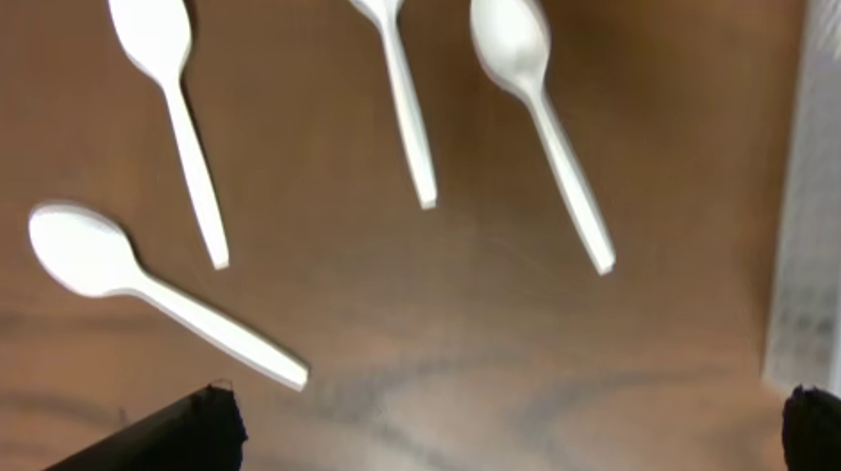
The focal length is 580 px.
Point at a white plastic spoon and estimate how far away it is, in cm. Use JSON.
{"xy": [83, 248], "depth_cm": 30.3}
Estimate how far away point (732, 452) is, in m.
0.308
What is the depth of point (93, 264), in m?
0.303
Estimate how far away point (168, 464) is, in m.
0.077
